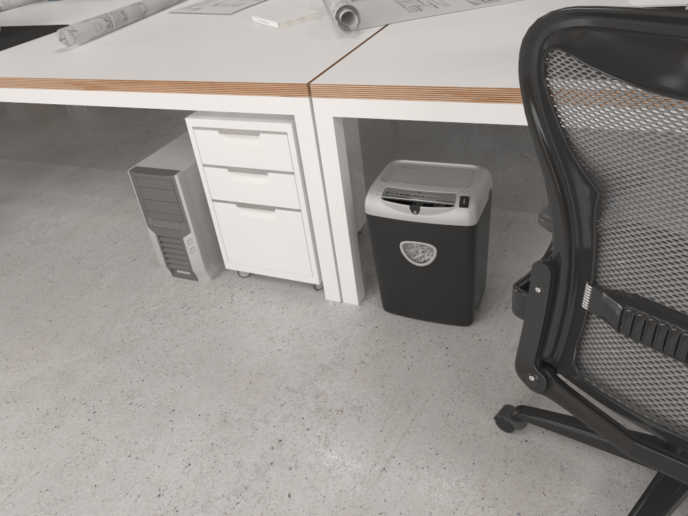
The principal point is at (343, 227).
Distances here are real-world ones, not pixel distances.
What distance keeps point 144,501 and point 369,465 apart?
22.0 inches

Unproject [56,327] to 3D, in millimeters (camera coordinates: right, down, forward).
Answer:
(-1018, 353, 2110)

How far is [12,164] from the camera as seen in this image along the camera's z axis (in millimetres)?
3540

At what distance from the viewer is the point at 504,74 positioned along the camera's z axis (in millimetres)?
1504

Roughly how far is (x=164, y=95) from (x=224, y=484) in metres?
1.16

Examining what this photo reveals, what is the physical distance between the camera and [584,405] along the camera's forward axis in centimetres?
100

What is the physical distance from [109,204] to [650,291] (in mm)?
2591

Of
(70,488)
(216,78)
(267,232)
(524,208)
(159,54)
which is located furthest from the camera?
(524,208)

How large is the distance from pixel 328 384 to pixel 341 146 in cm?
69

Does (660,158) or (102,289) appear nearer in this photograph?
(660,158)

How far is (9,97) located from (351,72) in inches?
52.8

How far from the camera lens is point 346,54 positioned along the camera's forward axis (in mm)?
1852

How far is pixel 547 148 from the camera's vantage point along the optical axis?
949 mm

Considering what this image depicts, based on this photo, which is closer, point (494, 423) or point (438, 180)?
point (494, 423)

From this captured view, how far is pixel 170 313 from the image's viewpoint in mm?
2101

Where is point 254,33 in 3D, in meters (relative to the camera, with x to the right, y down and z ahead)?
(-0.34, -0.73, 2.25)

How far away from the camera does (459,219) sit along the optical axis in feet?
5.36

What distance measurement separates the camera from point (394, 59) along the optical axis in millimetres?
1738

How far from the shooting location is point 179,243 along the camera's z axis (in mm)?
2158

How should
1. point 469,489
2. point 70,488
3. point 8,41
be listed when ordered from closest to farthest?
point 469,489, point 70,488, point 8,41

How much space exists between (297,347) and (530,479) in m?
0.78

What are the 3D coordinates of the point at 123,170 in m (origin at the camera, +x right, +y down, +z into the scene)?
(-1.21, -0.32, 3.26)

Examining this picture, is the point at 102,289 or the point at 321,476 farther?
the point at 102,289
